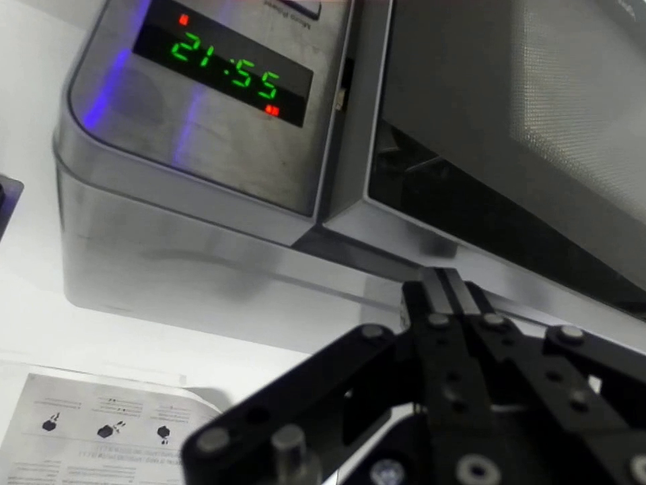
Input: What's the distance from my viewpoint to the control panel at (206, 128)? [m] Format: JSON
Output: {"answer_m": 0.14}
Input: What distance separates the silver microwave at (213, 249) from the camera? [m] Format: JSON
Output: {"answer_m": 0.19}
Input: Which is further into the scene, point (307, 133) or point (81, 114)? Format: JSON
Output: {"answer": "point (307, 133)"}
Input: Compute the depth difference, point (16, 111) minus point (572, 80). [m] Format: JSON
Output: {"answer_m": 0.19}
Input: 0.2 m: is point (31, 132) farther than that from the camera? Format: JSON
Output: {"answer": true}
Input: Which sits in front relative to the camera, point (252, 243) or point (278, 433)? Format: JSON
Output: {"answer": "point (278, 433)"}
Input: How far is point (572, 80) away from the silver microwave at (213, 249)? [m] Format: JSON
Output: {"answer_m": 0.19}
